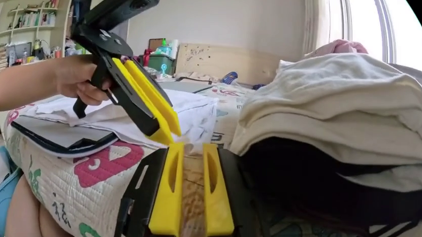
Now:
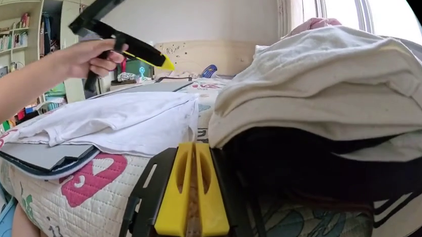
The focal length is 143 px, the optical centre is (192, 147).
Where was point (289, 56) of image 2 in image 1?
[312, 79]
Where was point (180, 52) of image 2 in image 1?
[204, 54]
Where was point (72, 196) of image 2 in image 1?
[84, 176]
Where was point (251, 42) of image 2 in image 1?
[275, 55]
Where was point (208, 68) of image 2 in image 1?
[229, 74]
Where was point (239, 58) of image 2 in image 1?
[262, 69]
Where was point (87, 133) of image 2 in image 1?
[107, 119]
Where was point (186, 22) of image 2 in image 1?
[213, 26]
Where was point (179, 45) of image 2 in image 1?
[203, 48]
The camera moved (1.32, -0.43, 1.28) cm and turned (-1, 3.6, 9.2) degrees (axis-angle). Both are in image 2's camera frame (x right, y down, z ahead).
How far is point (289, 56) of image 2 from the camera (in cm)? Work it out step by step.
Match in image 1: (312, 79)
Lens distortion: too large to triangulate
Estimated depth ≈ 12.9 cm
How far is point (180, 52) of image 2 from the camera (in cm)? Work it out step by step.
Match in image 1: (204, 54)
Lens distortion: too large to triangulate
Estimated depth ≈ 271.5 cm
